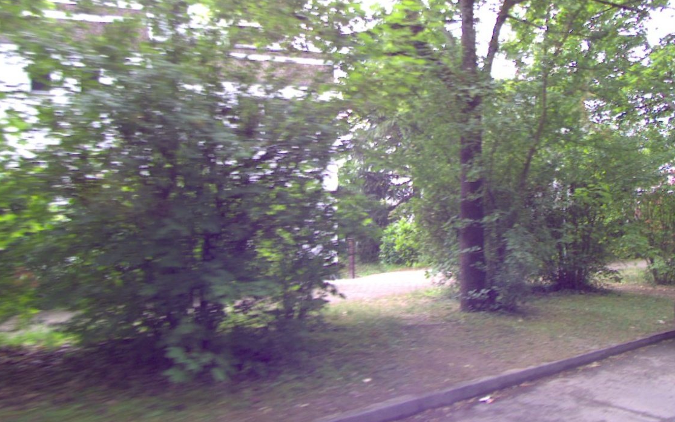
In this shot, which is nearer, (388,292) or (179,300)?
(179,300)

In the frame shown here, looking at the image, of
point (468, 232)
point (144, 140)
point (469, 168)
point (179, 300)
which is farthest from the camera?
point (468, 232)

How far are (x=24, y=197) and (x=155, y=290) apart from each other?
1.52 m

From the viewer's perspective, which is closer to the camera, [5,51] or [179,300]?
[5,51]

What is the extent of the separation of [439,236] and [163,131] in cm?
732

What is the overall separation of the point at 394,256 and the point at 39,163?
1602cm

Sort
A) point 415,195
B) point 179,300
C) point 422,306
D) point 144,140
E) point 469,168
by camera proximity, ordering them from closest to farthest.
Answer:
point 144,140 → point 179,300 → point 469,168 → point 422,306 → point 415,195

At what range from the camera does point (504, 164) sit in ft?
26.6

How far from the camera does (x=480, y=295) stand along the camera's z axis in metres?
7.80

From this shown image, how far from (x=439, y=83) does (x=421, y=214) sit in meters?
3.49

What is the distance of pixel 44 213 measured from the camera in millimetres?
5504

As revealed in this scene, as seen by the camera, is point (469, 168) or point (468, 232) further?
point (468, 232)

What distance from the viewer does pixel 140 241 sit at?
4619mm

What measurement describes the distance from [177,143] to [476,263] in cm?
503

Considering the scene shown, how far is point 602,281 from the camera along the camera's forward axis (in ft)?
40.8

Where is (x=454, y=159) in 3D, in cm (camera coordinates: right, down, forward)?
(171, -72, 871)

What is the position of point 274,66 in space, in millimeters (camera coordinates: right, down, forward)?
(-535, -1179, 5114)

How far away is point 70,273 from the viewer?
4.93 metres

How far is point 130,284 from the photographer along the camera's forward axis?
5.04m

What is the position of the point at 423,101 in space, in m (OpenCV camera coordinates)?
(1.19, -1.46, 8.30)

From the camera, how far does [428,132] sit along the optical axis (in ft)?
29.9

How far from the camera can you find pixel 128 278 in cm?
529

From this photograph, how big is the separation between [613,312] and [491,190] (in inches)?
90.7
